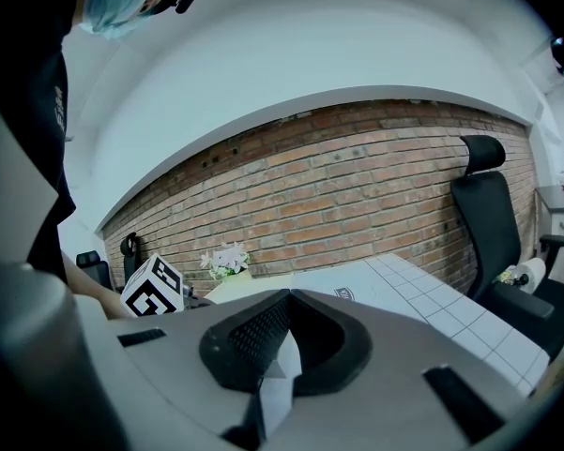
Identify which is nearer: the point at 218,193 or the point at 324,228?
the point at 324,228

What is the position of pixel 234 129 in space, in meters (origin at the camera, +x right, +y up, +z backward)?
(-0.217, 0.425, -0.546)

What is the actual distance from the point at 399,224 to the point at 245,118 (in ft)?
2.576

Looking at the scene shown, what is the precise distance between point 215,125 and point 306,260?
709 mm

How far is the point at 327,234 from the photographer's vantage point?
22.68 inches

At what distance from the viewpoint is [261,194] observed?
629mm

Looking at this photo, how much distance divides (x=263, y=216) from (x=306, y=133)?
0.421m

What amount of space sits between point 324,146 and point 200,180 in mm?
656

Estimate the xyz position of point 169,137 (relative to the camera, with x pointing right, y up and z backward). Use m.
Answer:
(-0.607, 0.465, -0.571)

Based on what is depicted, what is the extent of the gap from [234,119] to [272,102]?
6.62 inches

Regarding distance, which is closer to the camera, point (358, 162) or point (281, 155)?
point (358, 162)

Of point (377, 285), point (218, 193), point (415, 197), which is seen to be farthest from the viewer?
point (218, 193)

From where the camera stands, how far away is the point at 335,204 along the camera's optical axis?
0.559 metres

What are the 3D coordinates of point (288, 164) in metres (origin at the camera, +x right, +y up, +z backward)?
(0.028, 0.267, -0.590)

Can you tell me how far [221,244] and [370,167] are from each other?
2.584ft

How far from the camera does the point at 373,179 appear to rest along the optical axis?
51.3 cm

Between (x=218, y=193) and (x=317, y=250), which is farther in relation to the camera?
(x=218, y=193)

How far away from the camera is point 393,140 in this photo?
46.9 cm

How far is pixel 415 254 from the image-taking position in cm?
48.7

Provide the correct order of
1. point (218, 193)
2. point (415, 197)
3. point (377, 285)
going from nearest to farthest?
1. point (377, 285)
2. point (415, 197)
3. point (218, 193)

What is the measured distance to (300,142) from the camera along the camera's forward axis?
22.39 inches

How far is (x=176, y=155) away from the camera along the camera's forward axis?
0.589 meters

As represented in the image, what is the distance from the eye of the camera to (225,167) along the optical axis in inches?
26.03
